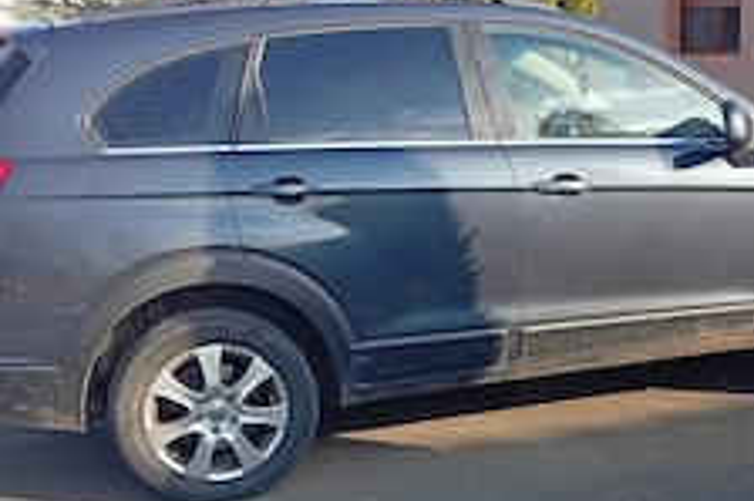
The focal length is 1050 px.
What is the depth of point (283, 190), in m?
3.525
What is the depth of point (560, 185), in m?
3.786
